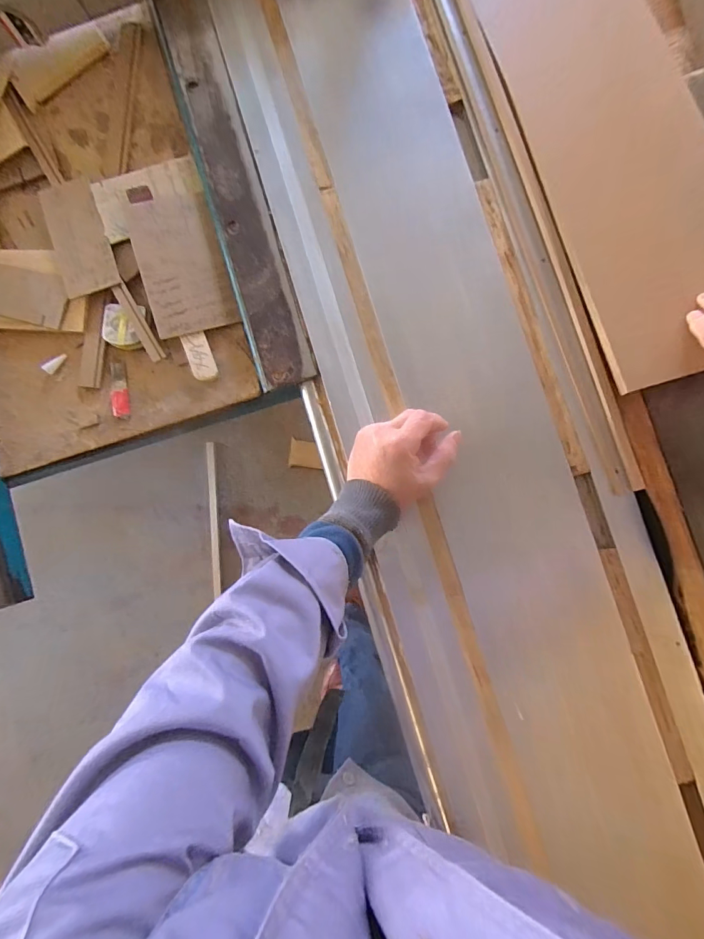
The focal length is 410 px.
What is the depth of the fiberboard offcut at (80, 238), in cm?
53.3
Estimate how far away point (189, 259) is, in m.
0.513
